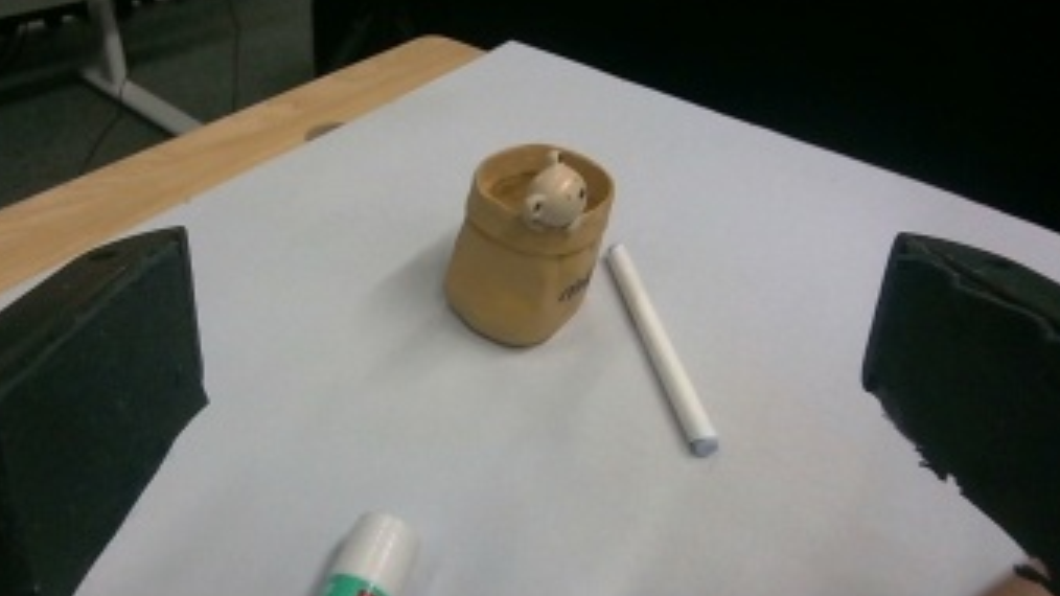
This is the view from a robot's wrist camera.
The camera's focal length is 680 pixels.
### Of the white stick at (x=657, y=349) or the green-and-white glue stick at (x=368, y=566), which one would someone be wrong to call the one on the left in this photo?
the white stick

### Dragging the mouse pointer from the green-and-white glue stick at (x=368, y=566) to the white stick at (x=657, y=349) in this image, which way would it move, right or left?
right

### At a constant speed, which of the green-and-white glue stick at (x=368, y=566) or the white stick at (x=657, y=349) would the camera reach sooner if heading straight for it?
the green-and-white glue stick

